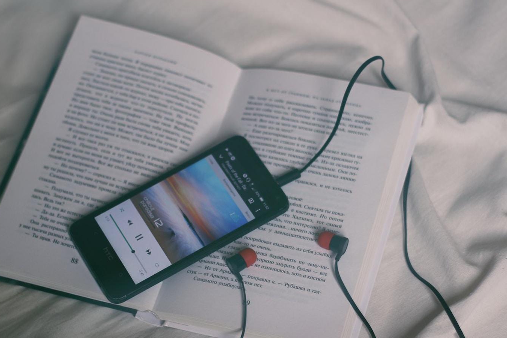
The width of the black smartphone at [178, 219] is 6.1 centimeters.
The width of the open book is 26.0 centimeters.
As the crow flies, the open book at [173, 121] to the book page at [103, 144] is 5.3 centimeters.
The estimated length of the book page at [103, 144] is 20.9 centimeters.
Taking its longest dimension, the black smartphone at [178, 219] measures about 13.6 centimeters.
